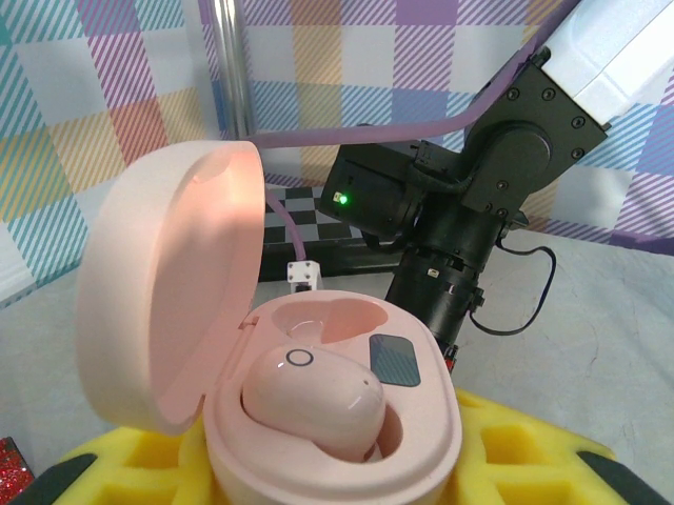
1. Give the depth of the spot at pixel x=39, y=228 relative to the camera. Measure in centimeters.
50.4
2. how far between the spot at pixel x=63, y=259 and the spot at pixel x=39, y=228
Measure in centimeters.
5.2
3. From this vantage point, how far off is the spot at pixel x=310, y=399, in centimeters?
5.9
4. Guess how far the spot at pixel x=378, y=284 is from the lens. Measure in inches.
18.9
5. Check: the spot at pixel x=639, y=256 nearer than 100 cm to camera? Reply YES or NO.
YES
